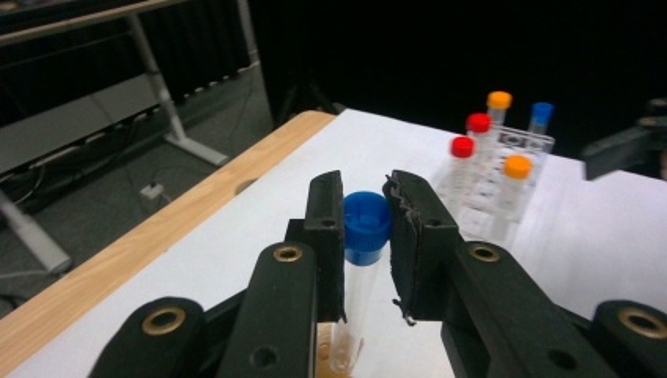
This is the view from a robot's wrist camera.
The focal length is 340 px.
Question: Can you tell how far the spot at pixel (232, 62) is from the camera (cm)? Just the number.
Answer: 239.9

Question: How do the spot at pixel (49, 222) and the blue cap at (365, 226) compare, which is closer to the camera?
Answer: blue cap at (365, 226)

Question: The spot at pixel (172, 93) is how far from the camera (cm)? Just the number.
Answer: 211.8

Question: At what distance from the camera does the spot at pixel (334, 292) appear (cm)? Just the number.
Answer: 7.9

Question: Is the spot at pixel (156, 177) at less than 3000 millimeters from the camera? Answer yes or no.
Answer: yes

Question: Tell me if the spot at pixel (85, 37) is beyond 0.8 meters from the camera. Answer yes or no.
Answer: yes

